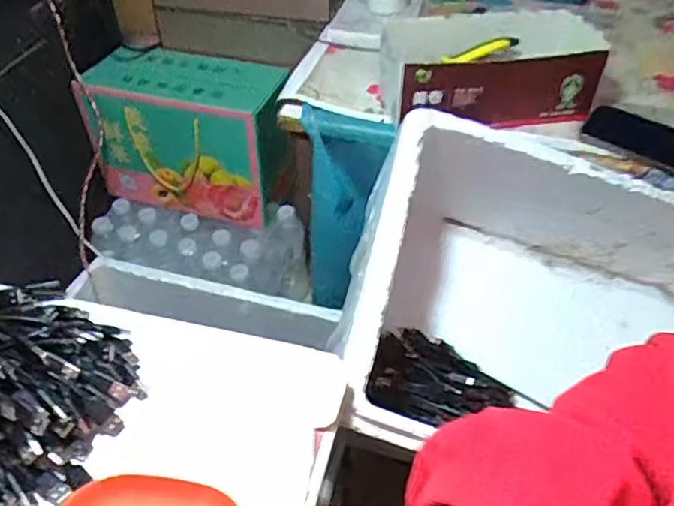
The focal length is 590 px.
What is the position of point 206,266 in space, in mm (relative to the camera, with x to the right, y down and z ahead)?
(-226, 23, 1019)

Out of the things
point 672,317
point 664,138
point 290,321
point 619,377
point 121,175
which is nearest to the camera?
point 619,377

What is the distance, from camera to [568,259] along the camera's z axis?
797mm

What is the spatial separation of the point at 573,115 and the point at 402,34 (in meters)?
0.241

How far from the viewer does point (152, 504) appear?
40.3cm

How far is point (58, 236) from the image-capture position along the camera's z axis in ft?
2.983

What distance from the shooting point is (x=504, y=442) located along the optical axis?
307mm

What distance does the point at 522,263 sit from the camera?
775mm

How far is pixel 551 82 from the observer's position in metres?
0.703

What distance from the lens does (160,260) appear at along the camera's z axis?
41.62 inches

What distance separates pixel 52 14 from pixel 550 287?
2.683ft

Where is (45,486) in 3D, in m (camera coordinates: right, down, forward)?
(-0.213, 0.171, 0.429)

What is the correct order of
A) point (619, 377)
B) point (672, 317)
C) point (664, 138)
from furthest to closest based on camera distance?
point (672, 317) > point (664, 138) > point (619, 377)

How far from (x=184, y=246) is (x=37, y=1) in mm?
434

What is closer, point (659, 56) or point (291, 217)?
point (659, 56)

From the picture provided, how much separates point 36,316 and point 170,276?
0.484 metres

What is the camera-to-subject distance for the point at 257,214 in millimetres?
1024

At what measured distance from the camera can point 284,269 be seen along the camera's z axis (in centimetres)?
115.2

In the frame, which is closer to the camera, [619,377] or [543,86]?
[619,377]

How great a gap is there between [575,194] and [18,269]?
0.766 meters

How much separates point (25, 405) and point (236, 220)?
640mm

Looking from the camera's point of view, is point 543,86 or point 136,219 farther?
point 136,219

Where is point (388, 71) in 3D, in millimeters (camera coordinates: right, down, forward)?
(69, -243, 788)
